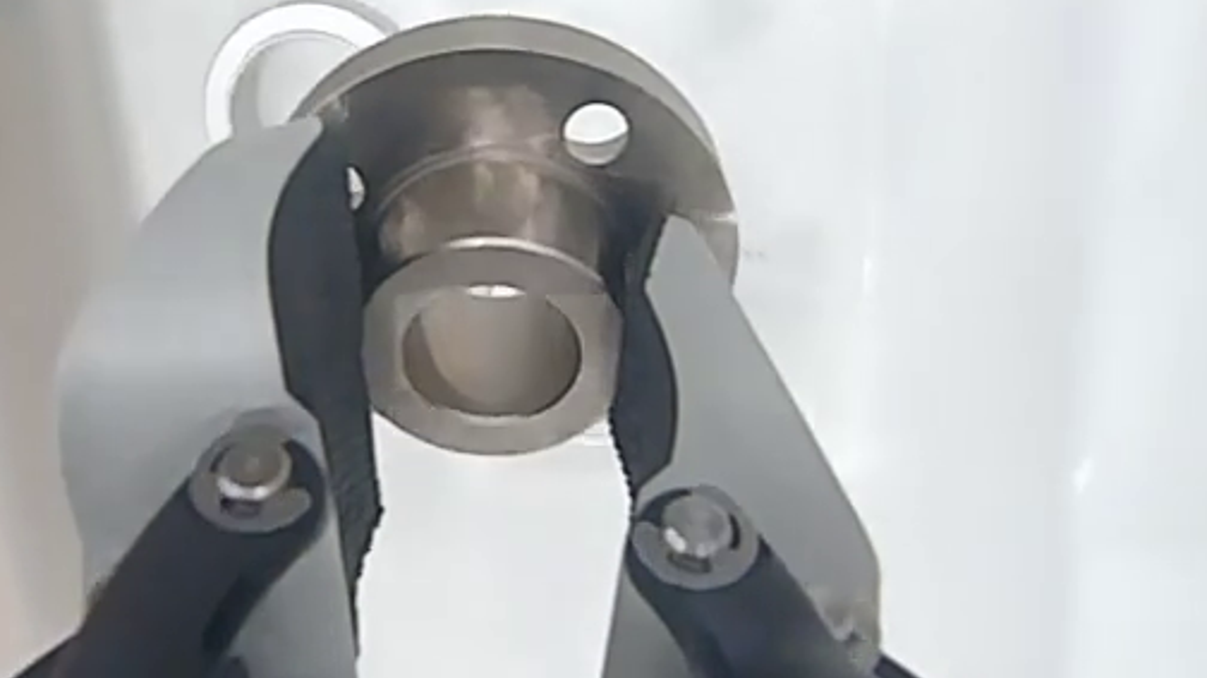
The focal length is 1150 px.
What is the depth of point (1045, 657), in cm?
28.2
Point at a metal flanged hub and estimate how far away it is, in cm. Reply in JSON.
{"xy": [513, 154], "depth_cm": 12.3}
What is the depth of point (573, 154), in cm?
12.3
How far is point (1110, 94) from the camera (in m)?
0.240
